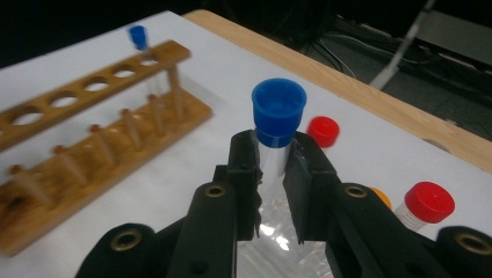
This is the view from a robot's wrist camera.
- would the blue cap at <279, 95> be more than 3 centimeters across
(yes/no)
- No.
